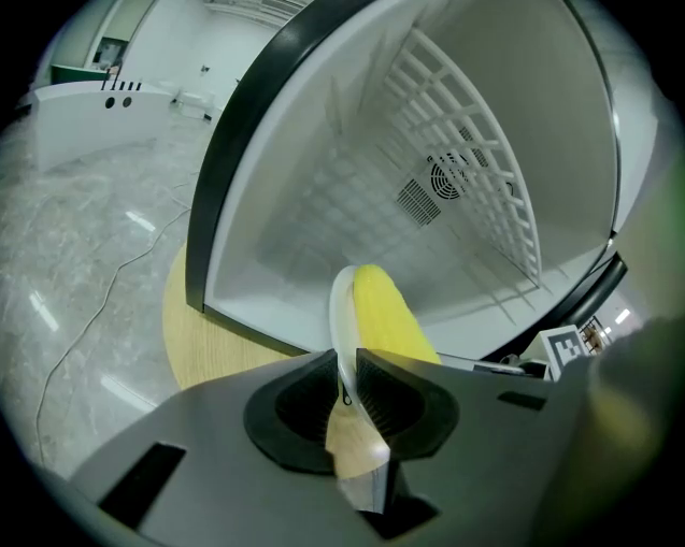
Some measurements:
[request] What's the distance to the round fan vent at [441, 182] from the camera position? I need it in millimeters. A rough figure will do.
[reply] Roughly 225 millimetres.
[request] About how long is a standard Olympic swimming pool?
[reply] 50 metres
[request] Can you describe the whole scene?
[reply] A gripper holds a white plate or dish with a yellow object, in front of an open white appliance-like compartment with a dark rim and a white grid rack inside. The compartment rests on a light wooden surface. Behind it are a shiny grey marbled floor with a thin cable running across it and a white partition.
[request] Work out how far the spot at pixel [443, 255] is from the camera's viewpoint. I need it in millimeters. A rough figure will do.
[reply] Roughly 323 millimetres.
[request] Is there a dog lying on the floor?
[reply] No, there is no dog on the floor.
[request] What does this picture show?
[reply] It shows a gripper holding a pale, thin-edged item and something yellow in front of an open white compartment with a grid rack inside.
